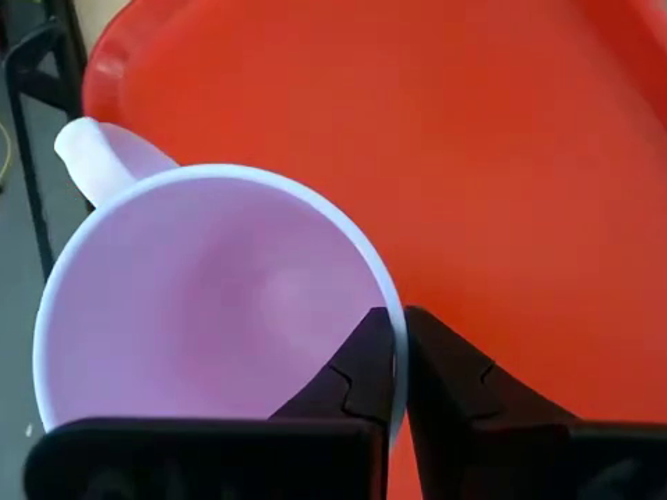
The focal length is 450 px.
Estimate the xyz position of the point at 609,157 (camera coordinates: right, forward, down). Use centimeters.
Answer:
(13.6, 22.0, -4.6)

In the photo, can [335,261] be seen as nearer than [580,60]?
Yes

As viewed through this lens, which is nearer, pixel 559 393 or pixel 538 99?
pixel 559 393

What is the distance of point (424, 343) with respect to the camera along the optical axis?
0.084 metres

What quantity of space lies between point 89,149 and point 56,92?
16.12 inches

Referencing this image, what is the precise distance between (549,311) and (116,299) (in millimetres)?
194

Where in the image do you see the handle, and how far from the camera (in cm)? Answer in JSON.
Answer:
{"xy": [97, 150], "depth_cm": 12.2}

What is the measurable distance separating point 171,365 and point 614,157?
0.220m

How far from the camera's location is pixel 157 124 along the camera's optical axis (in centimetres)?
36.7

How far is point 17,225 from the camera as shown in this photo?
1.950m

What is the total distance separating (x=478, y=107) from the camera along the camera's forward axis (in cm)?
25.3

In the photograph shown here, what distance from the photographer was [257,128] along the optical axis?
321 millimetres

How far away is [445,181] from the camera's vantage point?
10.04 inches

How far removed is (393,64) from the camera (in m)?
0.281

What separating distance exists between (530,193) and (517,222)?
1.7cm

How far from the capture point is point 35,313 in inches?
71.25

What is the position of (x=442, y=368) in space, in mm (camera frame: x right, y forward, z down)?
(18, 73, 19)

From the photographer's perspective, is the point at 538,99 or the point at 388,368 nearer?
the point at 388,368
